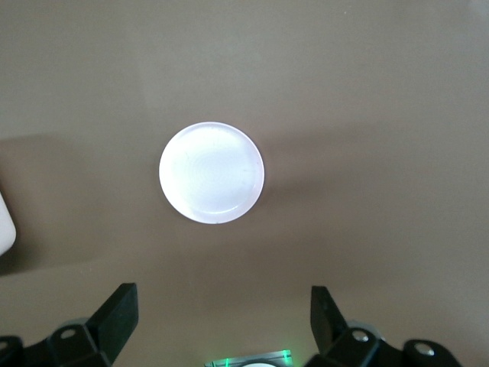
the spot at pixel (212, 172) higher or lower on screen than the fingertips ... higher
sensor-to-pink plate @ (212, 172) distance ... 54 centimetres
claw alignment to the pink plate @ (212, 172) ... left: 5 centimetres, up: 4 centimetres
